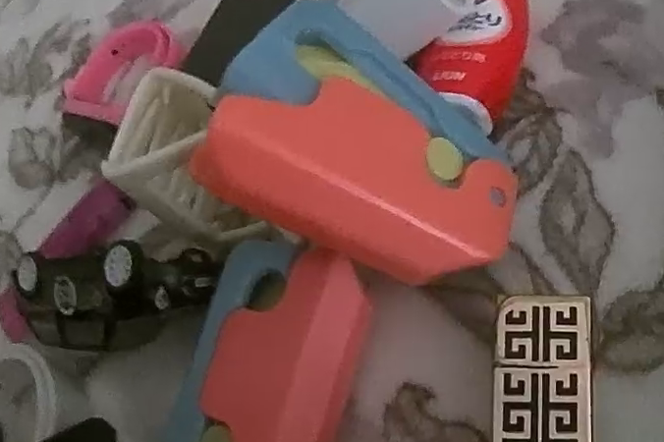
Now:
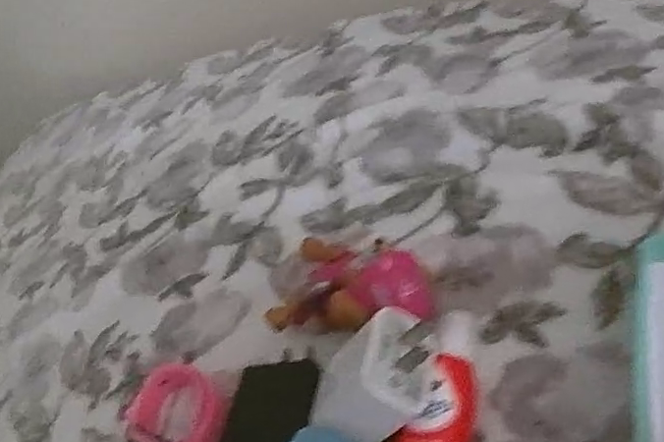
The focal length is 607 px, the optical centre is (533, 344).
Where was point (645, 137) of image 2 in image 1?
out of view
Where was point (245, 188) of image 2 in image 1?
out of view
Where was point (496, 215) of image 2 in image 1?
out of view
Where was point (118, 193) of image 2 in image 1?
out of view
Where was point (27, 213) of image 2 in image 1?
out of view
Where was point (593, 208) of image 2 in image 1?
out of view
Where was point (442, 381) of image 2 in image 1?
out of view
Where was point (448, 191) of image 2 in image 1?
out of view
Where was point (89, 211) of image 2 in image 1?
out of view
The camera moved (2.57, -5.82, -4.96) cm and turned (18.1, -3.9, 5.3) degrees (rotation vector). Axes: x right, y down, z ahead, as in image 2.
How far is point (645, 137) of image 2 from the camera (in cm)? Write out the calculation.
In image 1: out of view, so can't triangulate
Estimated depth ≈ 28.8 cm
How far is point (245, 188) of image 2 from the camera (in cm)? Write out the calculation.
In image 1: out of view, so can't triangulate
Estimated depth ≈ 34.8 cm
